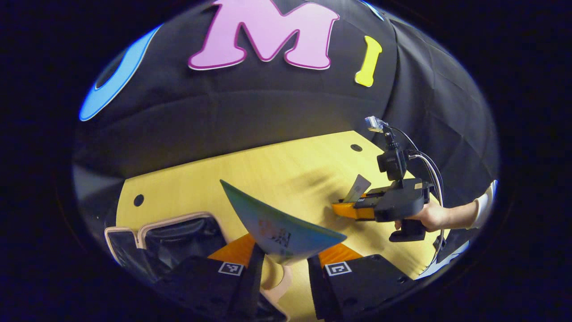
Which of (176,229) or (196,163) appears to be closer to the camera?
(176,229)

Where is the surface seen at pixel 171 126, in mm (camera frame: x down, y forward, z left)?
(-113, 275, 301)

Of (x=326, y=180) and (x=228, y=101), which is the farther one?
(x=326, y=180)

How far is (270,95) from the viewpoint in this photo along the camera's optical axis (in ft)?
1.101

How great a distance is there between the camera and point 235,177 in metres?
0.420

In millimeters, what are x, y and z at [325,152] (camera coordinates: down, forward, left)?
(-52, 561, -160)

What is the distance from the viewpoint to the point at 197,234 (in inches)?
9.26

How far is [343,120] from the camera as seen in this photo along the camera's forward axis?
0.556 meters

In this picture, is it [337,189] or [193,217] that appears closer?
[193,217]

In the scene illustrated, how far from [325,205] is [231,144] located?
344mm

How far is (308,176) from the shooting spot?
0.458 meters

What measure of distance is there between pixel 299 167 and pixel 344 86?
37.5cm

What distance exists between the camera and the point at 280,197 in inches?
15.19

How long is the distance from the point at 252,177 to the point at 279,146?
19.8 cm

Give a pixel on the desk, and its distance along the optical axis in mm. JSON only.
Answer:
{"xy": [286, 174], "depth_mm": 455}

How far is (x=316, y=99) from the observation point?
408 mm

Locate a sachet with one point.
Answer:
(279,228)

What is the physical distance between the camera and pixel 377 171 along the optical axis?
508 millimetres

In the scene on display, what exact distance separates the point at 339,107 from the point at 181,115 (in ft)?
1.727
